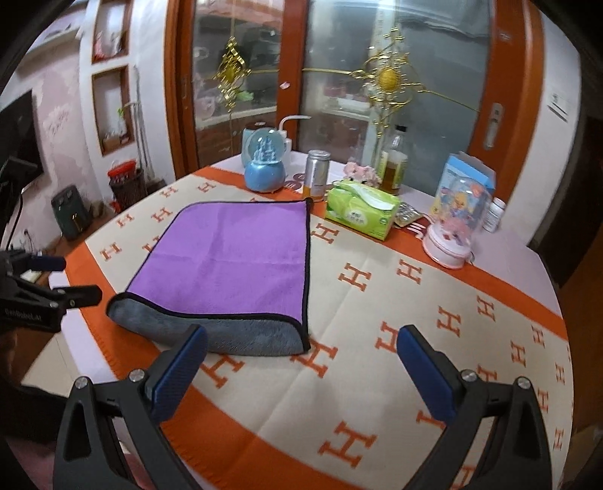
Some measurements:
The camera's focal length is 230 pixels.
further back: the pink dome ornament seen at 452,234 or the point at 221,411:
pink dome ornament seen at 452,234
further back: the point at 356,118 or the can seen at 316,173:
point at 356,118
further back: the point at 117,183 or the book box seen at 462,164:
point at 117,183
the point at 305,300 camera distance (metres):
0.316
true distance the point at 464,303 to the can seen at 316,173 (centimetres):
39.7
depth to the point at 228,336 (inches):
10.0
